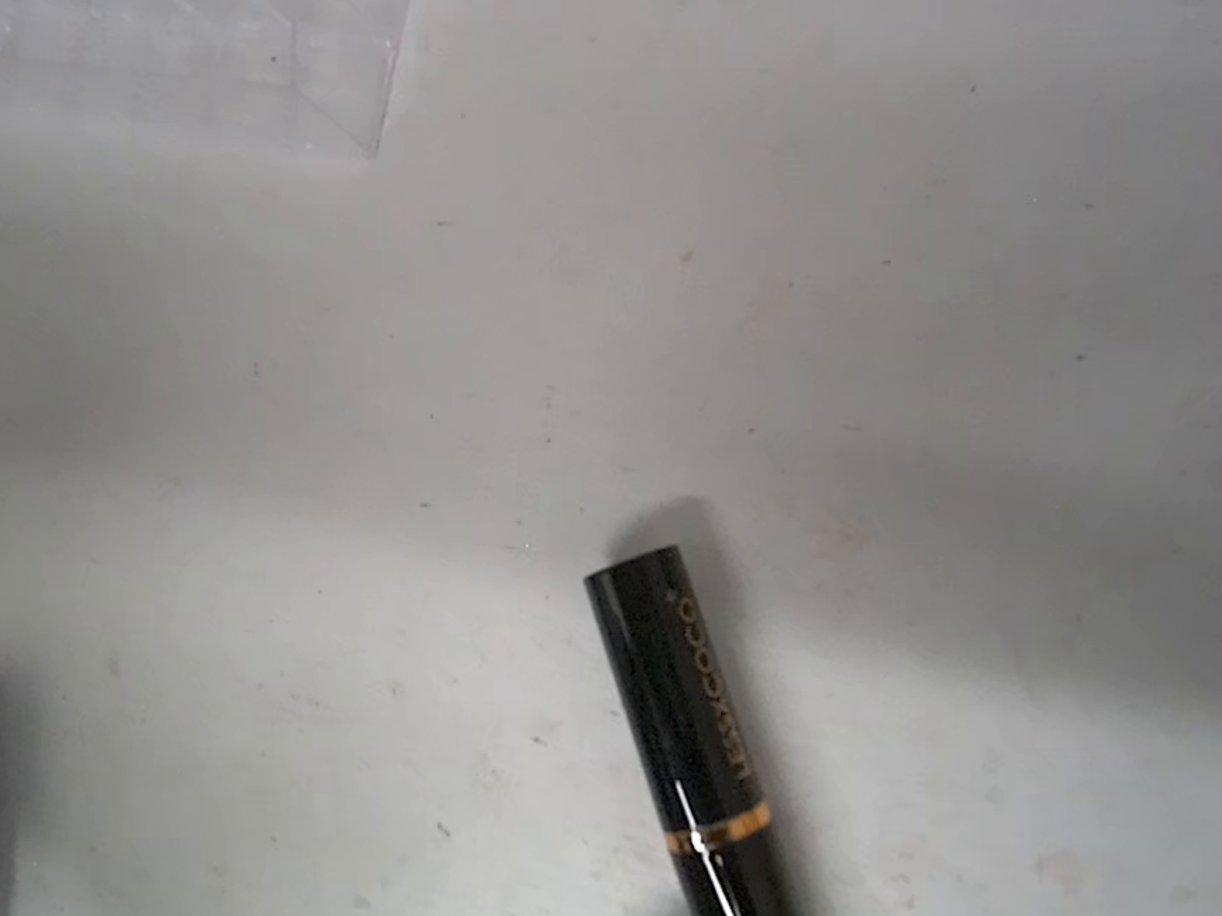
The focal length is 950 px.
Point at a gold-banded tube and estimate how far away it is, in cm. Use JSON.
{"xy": [701, 763], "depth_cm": 17.2}
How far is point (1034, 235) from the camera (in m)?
0.177
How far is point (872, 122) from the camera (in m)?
0.188
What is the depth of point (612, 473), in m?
0.200
